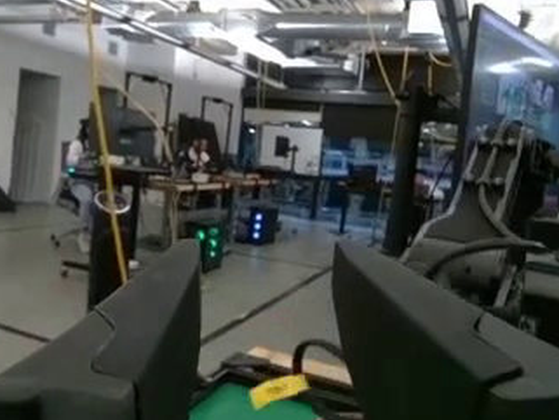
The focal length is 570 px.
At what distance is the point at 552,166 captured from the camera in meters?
0.619

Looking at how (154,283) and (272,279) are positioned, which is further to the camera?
(272,279)

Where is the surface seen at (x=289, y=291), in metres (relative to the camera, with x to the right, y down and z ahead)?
(0.075, 0.716, 5.074)

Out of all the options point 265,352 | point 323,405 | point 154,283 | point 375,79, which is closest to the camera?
point 154,283

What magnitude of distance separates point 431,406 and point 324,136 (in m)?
6.197

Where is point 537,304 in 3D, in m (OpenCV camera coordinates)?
(0.488, 0.178, 1.145)

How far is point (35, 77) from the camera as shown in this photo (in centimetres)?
656.9

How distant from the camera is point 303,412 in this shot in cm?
80.2

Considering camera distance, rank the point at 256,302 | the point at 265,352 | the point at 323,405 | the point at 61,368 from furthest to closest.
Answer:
the point at 256,302 > the point at 265,352 > the point at 323,405 > the point at 61,368

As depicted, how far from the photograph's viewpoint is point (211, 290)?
488.3 cm

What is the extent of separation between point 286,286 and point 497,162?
4680 millimetres

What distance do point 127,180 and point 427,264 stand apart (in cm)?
439.3

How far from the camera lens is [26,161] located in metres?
6.638

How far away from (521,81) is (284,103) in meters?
4.991

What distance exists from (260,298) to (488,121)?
368.5 cm

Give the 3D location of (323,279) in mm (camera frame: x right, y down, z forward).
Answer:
(396, 659, 5523)

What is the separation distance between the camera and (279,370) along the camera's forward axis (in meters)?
0.910

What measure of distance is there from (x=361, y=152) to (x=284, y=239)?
4.404ft

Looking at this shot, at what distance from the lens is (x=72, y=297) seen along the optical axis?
421.6cm

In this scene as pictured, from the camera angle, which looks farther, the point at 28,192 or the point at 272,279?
the point at 28,192

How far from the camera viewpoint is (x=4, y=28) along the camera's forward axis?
628.1cm

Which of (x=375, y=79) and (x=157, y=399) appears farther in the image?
(x=375, y=79)

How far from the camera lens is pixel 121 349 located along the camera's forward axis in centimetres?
6.5
